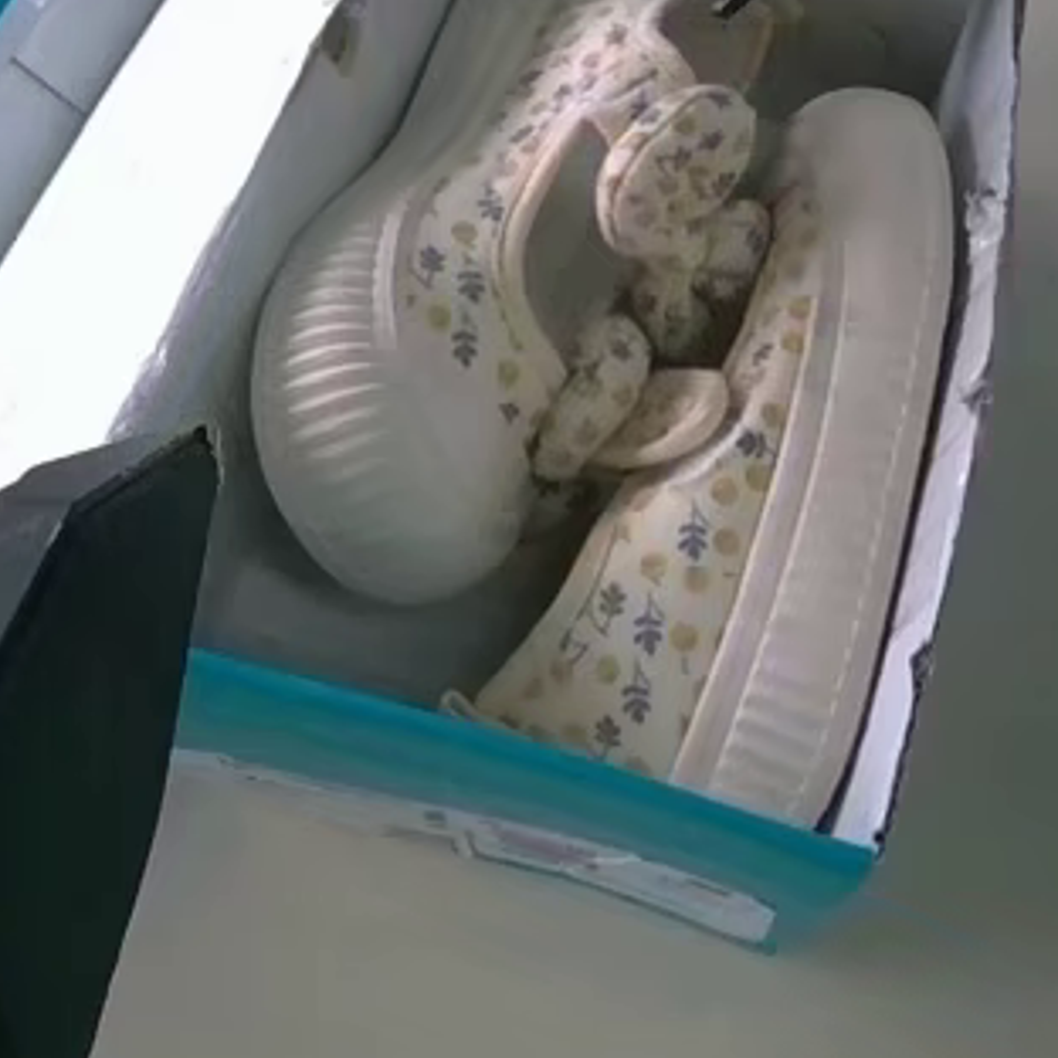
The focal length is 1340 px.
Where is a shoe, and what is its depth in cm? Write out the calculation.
Location: (449, 361)
Edge pixels: (371, 172), (652, 356)
Span in the image = sqrt((652 - 371)^2 + (356 - 172)^2) = 336 px
Actual span: about 6.9 cm
Depth = focal length * actual span / span in the image = 1340 * 6.9 / 336 = 27.5 cm
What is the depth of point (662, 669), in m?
0.234
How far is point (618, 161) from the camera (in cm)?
26.5
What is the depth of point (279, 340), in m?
0.251
